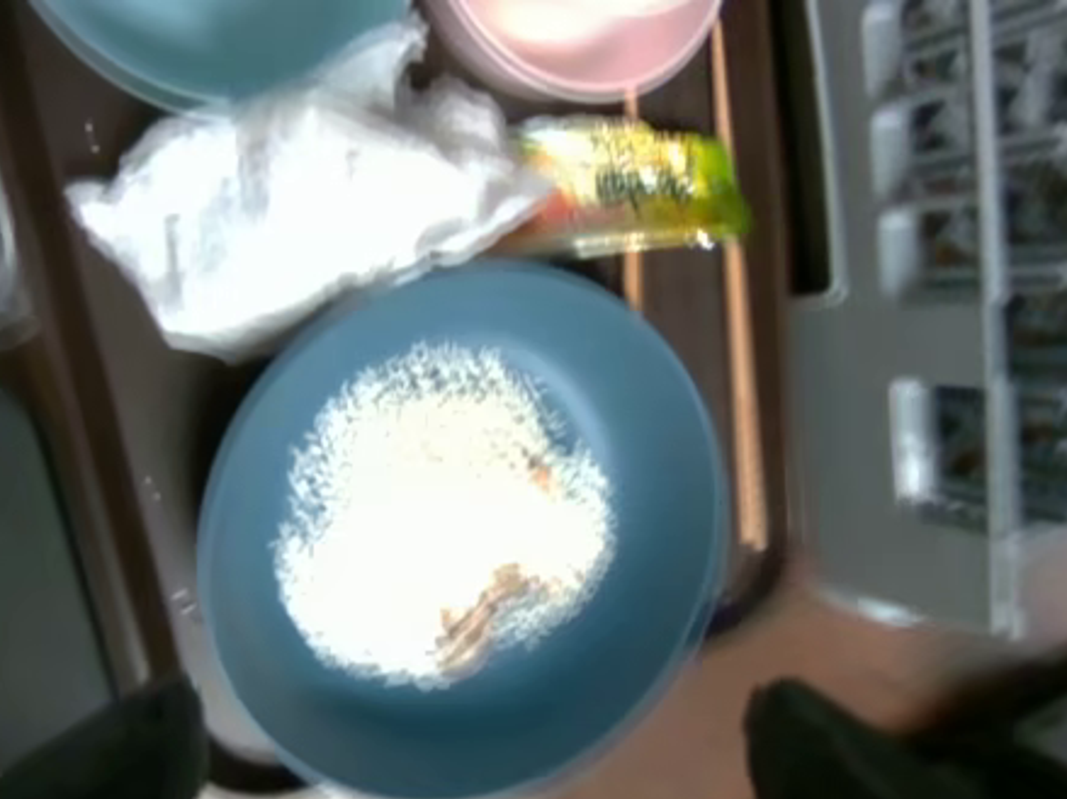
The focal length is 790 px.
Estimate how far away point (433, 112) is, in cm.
26.0
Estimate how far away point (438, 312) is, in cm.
28.7
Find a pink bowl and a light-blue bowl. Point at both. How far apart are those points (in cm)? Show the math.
Pink bowl: pixel (548, 47), depth ≈ 27.5 cm
Light-blue bowl: pixel (465, 741), depth ≈ 32.1 cm
Gap across the image ≈ 26.2 cm
Depth gap = 32.1 - 27.5 = 4.6 cm
Straight-line distance = √(gap across the image² + depth gap²) = √(26.2² + 4.6²) = 26.6 cm
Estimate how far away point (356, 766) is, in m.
0.290
